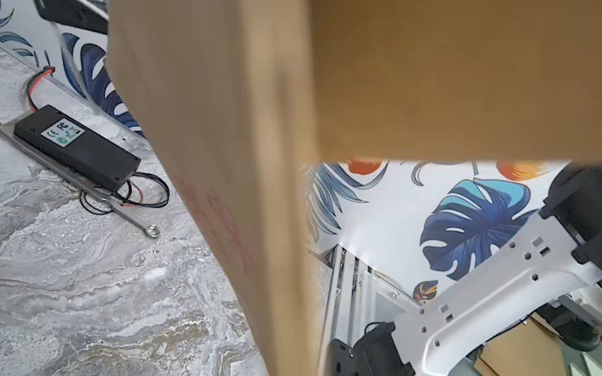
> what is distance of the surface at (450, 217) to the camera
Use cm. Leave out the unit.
71.3
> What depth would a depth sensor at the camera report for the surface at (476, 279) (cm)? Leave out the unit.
42.5
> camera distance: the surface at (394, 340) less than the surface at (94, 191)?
Yep
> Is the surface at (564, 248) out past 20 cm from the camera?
Yep
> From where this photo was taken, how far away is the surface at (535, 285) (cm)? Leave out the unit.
38.6
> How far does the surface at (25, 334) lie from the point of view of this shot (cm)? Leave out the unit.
39.9
